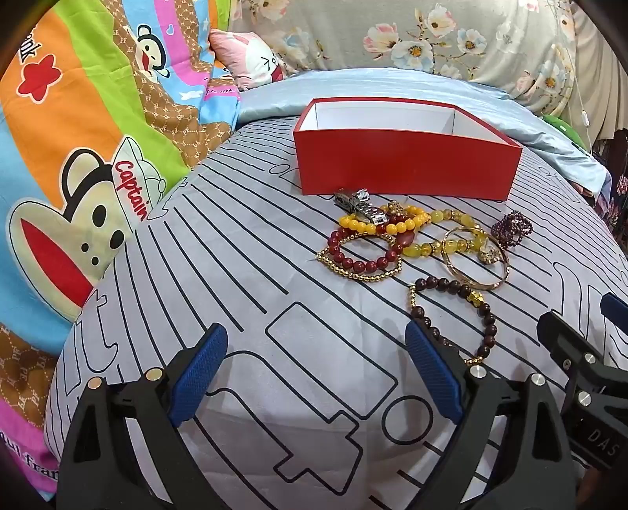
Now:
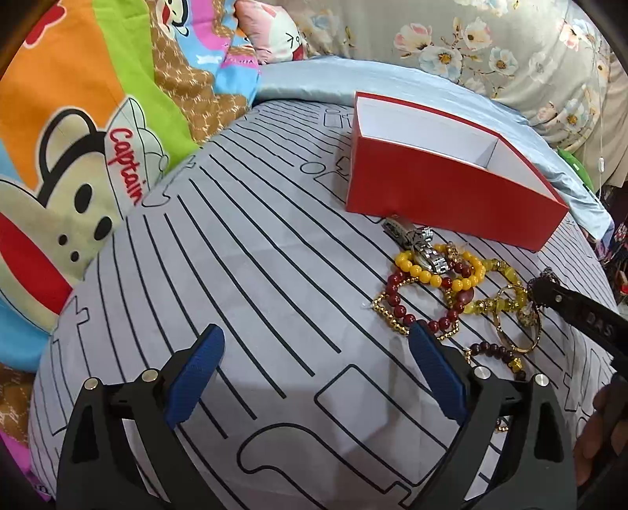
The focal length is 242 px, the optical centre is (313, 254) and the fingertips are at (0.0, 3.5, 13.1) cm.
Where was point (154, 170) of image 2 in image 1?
[154, 192]
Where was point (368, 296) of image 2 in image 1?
[314, 251]
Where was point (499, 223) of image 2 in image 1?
[452, 179]
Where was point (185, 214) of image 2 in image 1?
[180, 219]
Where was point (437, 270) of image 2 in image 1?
[374, 222]
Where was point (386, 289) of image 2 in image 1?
[328, 242]
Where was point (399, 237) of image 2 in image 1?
[347, 205]
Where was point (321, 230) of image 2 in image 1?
[280, 211]
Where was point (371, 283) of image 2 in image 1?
[319, 242]
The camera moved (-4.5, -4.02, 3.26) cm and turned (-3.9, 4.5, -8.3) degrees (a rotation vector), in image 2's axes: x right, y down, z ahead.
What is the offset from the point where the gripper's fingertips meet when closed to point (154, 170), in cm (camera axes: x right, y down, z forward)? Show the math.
Same point in image 1: (154, 192)
Lens distortion: too large to triangulate
Depth ≈ 21.3 cm
Right of the camera ≈ -17.7 cm
Down from the camera ≈ -9.4 cm
From the fingertips = (right, down, depth) - fingertips = (-17.7, -9.4, 21.3) - (0.0, 3.5, 13.1) = (-17.7, -12.9, 8.2) cm
Between the fingers? no
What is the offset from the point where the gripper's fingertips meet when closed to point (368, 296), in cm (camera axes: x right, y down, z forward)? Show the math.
Same point in image 1: (314, 251)
Lens distortion: small
With the camera's turn undone = (314, 251) rotated by (3.9, -4.5, 8.3) degrees = (297, 233)
Shift in x = 297 - 368 = -71 px
Pixels from centre = 297 - 313 = -16 px
Depth = (focal length · move right - pixels from centre · move ahead) / shift = (242 · (-4.5) - (-16) · 3.26) / (-71) = (-1089 - (-52.16)) / (-71) = -1036.84 / (-71) = 14.6 cm
Right of the camera = (x - centre x) · depth / focal length = (368 - 313) · 14.6 / 242 = 3.3 cm
Down from the camera = (y - centre y) · depth / focal length = (296 - 254) · 14.6 / 242 = 2.5 cm
From the fingertips = (right, down, depth) - fingertips = (3.3, 2.5, 14.6) - (0.0, 3.5, 13.1) = (3.3, -1.0, 1.5) cm
Between the fingers? no
